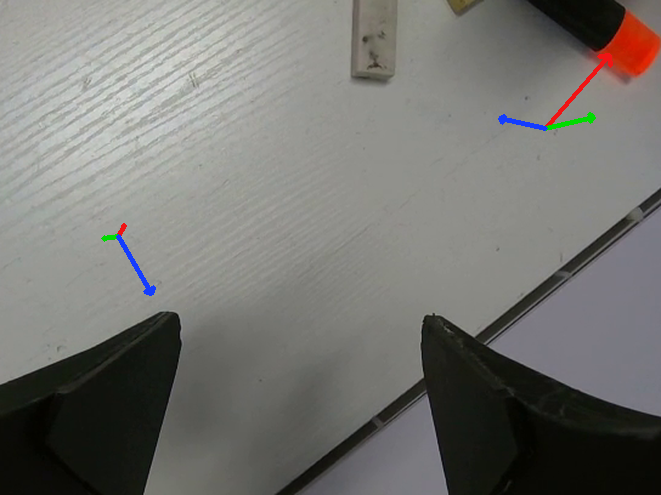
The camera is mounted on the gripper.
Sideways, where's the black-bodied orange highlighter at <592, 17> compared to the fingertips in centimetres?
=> 15.9 right
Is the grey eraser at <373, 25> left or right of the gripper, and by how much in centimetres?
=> 3.4 right
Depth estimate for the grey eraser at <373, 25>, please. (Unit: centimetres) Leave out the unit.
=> 23.8
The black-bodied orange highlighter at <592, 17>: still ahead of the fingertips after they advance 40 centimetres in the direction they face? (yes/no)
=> No
